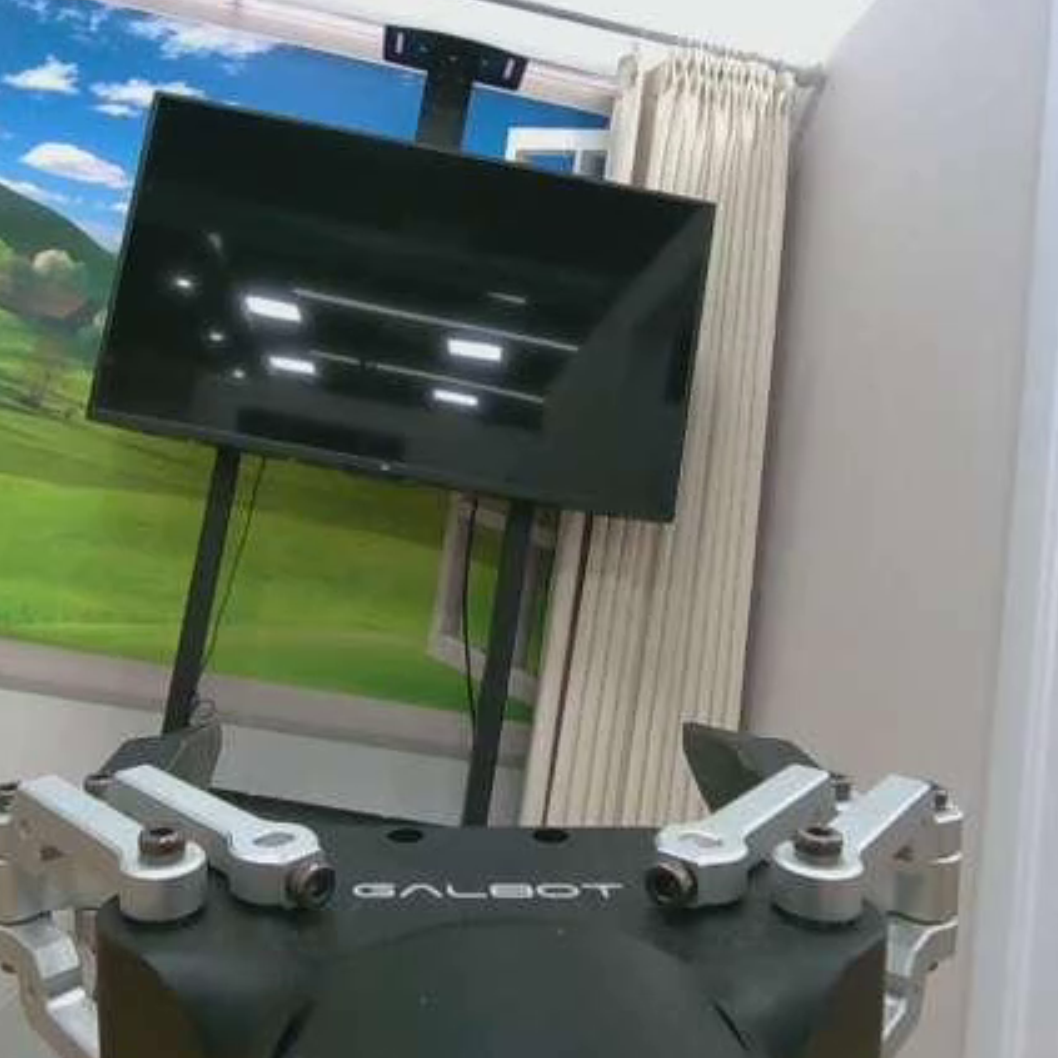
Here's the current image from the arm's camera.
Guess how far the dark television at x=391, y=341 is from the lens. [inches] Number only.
63
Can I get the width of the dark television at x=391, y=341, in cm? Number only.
55
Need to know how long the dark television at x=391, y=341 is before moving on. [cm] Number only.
96
